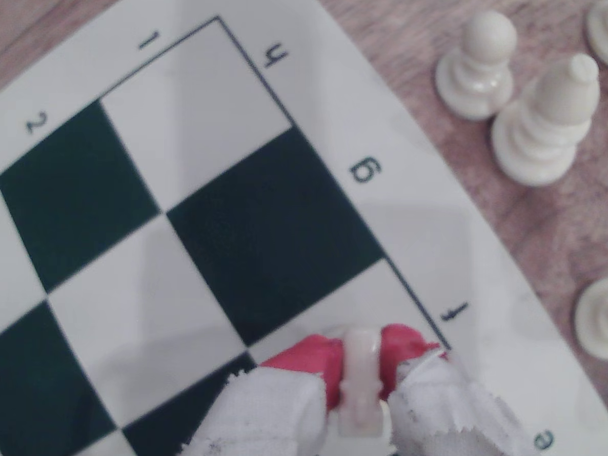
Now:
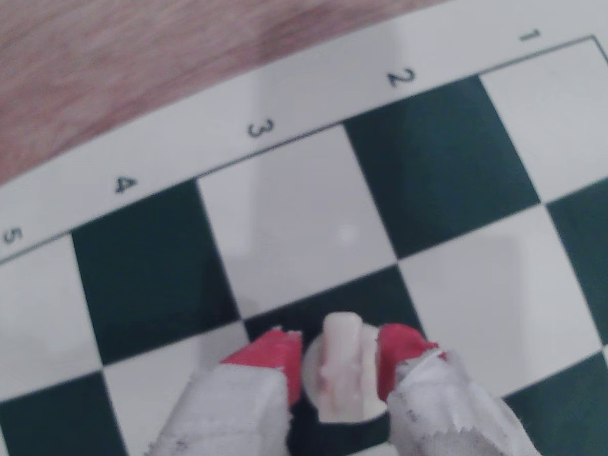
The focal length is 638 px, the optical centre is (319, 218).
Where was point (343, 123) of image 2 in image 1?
out of view
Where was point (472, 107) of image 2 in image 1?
[94, 135]
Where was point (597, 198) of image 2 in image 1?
[220, 193]
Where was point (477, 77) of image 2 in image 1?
[97, 102]
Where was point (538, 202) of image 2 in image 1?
[158, 212]
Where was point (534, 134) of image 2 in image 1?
[151, 143]
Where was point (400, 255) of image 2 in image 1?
[47, 290]
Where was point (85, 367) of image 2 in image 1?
out of view
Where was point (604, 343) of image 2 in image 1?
[248, 343]
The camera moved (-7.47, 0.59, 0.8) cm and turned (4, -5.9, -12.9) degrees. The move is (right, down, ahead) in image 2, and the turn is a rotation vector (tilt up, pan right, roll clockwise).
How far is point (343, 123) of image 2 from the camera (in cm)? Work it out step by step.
Same point in image 1: out of view, so can't triangulate
Estimated depth ≈ 15.4 cm
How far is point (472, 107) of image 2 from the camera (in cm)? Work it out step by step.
Same point in image 1: (94, 135)
Lens distortion: too large to triangulate
Estimated depth ≈ 15.1 cm
